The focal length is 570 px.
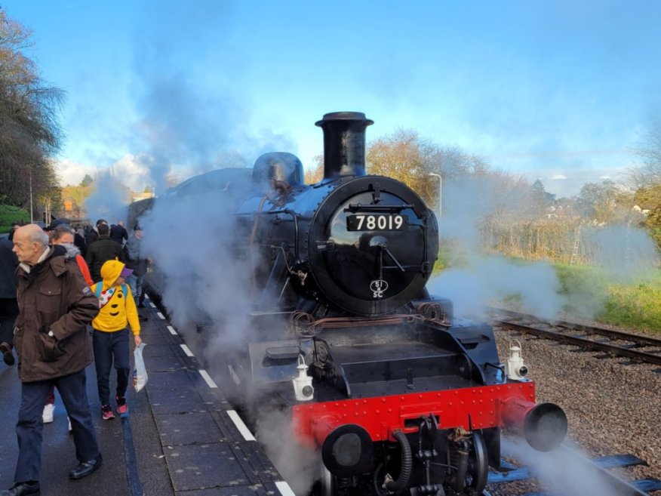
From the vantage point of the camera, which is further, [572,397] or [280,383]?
[572,397]

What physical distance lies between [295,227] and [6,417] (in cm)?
280

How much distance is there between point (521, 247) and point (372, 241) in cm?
1060

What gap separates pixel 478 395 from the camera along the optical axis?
375 cm

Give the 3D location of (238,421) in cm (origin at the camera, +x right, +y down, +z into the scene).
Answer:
(-72, 137, 449)

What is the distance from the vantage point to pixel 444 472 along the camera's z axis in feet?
11.6

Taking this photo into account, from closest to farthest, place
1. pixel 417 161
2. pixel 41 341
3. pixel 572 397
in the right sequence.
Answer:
pixel 41 341, pixel 572 397, pixel 417 161

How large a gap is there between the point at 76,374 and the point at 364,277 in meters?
2.09

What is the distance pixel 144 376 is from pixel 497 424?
104 inches

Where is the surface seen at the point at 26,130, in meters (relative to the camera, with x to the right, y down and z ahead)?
(-12.17, -4.71, 22.69)

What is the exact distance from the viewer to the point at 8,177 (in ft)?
71.1

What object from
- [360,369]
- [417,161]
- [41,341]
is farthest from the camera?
[417,161]

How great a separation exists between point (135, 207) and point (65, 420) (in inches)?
320

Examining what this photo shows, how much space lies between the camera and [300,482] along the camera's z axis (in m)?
4.03

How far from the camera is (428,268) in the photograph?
15.0ft

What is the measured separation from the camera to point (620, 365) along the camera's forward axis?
7016 millimetres

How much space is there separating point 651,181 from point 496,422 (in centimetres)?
1265

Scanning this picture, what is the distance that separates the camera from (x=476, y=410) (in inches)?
148

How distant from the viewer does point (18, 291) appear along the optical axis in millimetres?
3367

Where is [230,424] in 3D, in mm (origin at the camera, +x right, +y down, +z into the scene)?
(-781, 1379, 4434)

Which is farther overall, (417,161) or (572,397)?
(417,161)

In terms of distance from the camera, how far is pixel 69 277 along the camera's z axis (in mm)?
3348
